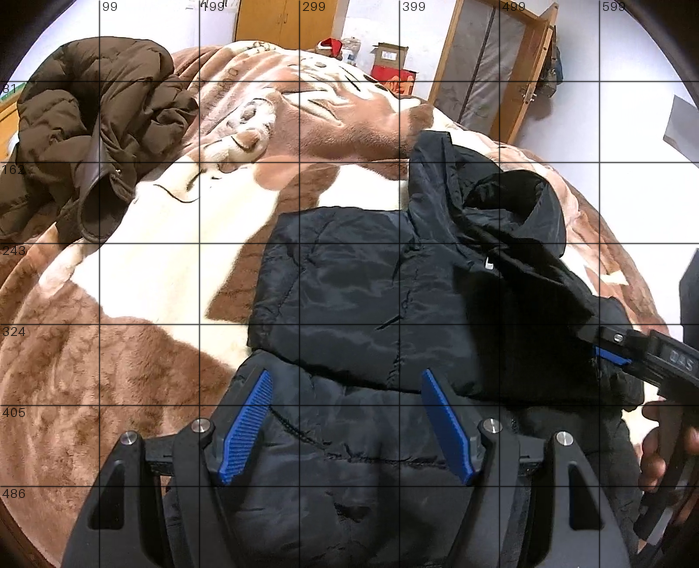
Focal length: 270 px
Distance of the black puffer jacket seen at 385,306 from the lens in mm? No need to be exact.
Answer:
211 mm
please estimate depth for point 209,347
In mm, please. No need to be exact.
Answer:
207 mm
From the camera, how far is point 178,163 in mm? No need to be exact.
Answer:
315 mm
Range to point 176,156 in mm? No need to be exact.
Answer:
381 mm
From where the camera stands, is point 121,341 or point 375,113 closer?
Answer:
point 121,341
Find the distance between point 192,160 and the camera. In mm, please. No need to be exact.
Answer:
330 mm
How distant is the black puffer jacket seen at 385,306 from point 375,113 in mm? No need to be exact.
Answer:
447 mm
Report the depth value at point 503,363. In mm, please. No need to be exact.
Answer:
192 mm
